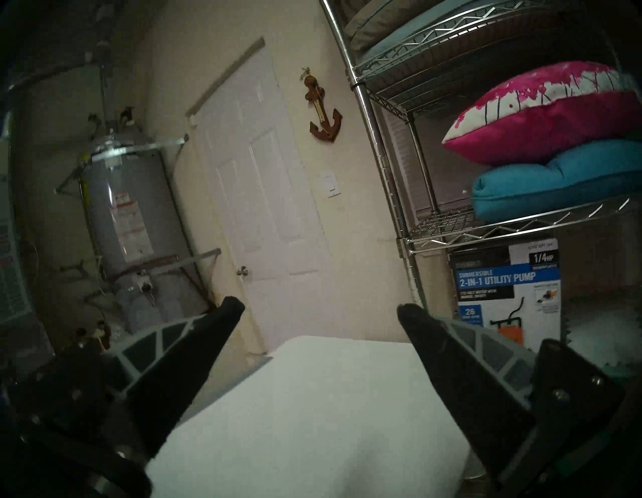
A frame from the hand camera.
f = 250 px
Which one is farther, camera-wise: the spot at pixel (373, 201) or the spot at pixel (246, 66)?
A. the spot at pixel (373, 201)
B. the spot at pixel (246, 66)
Answer:
B
Give the depth of the spot at pixel (278, 212) relative to the camera.
A. 37.2 inches
B. 78.8 inches
C. 54.1 inches
D. 25.6 inches
Answer:
C
Find the distance between the spot at pixel (305, 242) and the camera.
A. 105.1 inches
B. 51.9 inches
C. 25.6 inches
D. 12.7 inches
Answer:
B
distance camera the spot at pixel (335, 190)
A. 90.8 inches
B. 43.5 inches
Answer:
B
Estimate how far from the lens the spot at pixel (501, 305) is.
A. 26.6 inches
B. 17.6 inches
C. 40.2 inches
Answer:
B
From where this photo was taken, how far away is the spot at pixel (506, 50)?
A. 17.1 inches
B. 7.8 inches
Answer:
A
